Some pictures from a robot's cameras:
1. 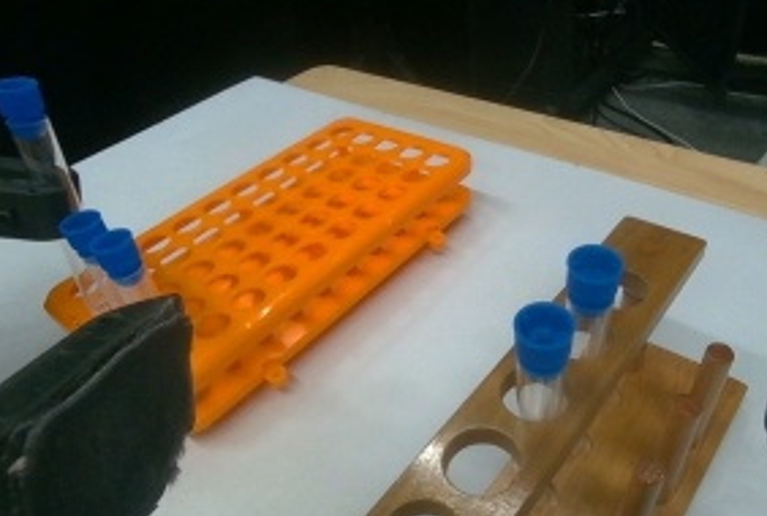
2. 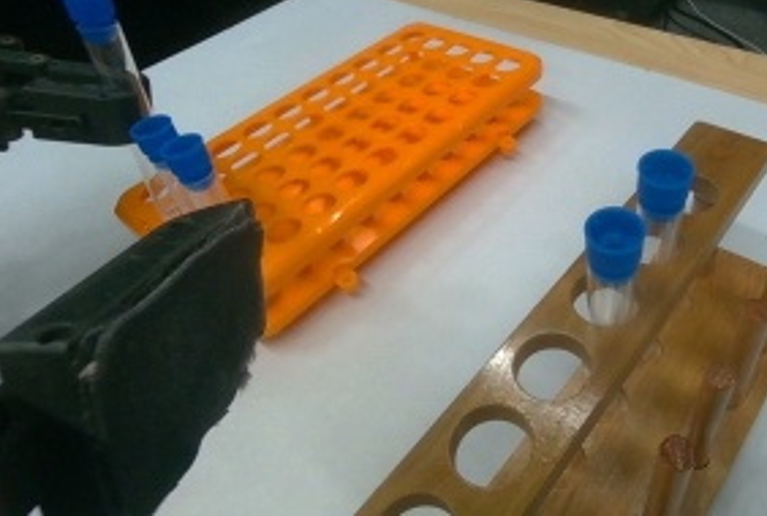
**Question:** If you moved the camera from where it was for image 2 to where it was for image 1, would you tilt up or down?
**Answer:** up

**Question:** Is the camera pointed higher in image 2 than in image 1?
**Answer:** no

